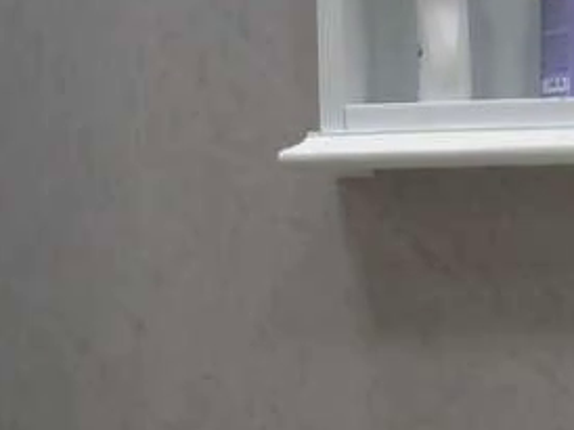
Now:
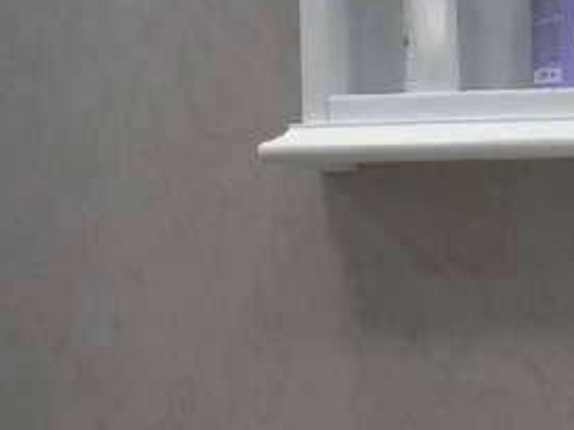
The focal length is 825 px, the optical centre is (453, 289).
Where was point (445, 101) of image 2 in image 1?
[457, 110]
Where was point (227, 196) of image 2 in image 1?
[245, 200]
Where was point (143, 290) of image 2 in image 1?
[163, 292]
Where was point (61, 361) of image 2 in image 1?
[84, 361]
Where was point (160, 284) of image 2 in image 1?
[180, 286]
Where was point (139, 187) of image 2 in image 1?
[160, 192]
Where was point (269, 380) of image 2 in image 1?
[285, 380]
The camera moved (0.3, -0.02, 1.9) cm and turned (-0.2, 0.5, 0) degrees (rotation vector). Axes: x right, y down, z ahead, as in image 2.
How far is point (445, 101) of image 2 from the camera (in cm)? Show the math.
Same point in image 1: (457, 110)
Lens distortion: small
Without the rotation = (457, 110) rotated by (0.2, -0.5, 0) degrees = (450, 107)
Shift in y = 107 - 101 = 6 px, too small to triangulate
Estimated depth ≈ 51.8 cm
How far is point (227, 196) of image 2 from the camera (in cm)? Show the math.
Same point in image 1: (245, 200)
Lens distortion: small
Without the rotation = (245, 200) rotated by (0.2, -0.5, 0) degrees = (237, 197)
Shift in x = 237 - 227 = 10 px
Pixels from centre = 237 - 453 = -216 px
Depth = (focal length * move right - pixels from centre * move ahead) / shift = (825 * 0.3 - (-216) * 1.9) / 10 = (247.5 - (-410.4)) / 10 = 657.9 / 10 = 65.8 cm
